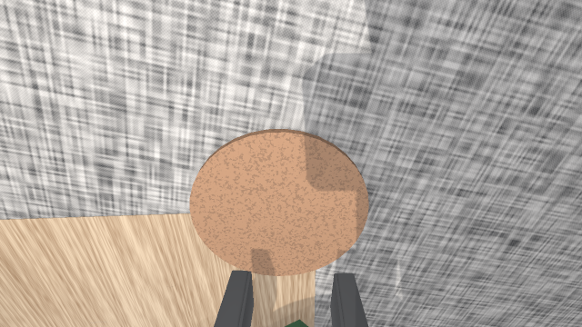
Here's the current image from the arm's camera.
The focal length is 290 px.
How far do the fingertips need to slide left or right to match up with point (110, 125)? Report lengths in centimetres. Left: 8.0 cm
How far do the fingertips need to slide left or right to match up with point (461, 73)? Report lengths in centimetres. Right: 6.8 cm
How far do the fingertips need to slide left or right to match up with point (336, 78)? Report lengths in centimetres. Right: 1.7 cm
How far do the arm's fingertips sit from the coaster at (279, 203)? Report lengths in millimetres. 39 mm
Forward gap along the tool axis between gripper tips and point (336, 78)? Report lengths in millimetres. 36 mm
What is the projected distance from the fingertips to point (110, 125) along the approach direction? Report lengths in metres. 0.032 m
